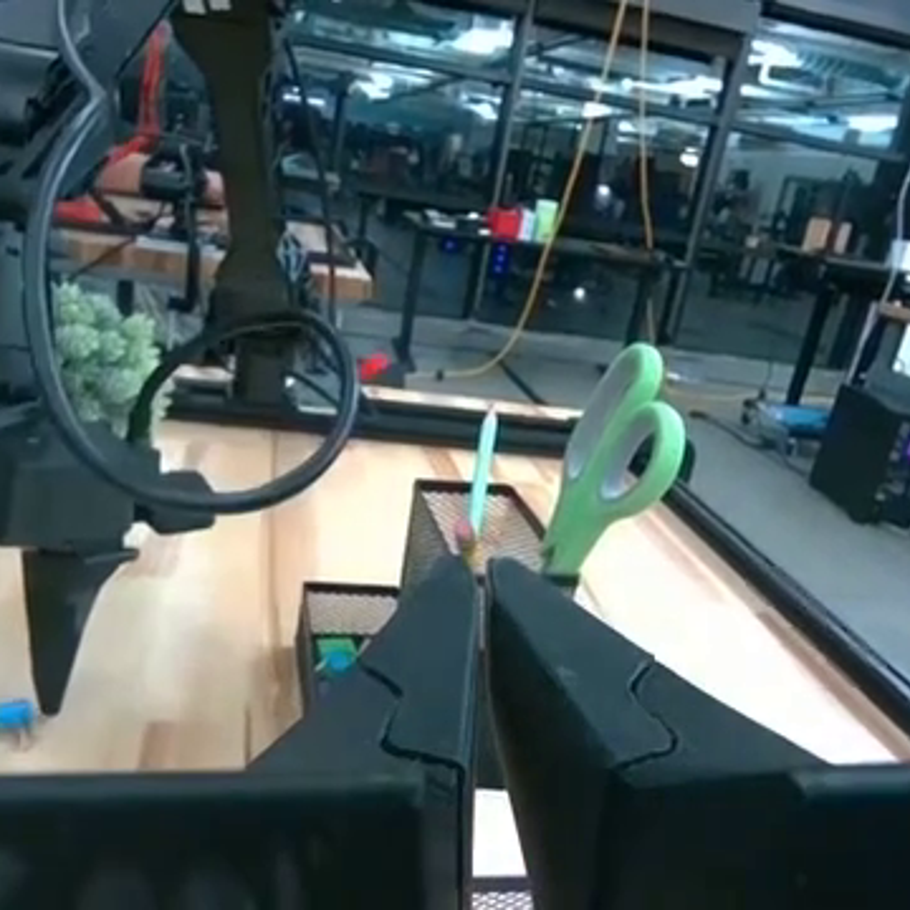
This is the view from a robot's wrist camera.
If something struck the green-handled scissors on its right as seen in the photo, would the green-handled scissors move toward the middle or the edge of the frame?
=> the middle
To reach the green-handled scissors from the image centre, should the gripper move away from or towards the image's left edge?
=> away from
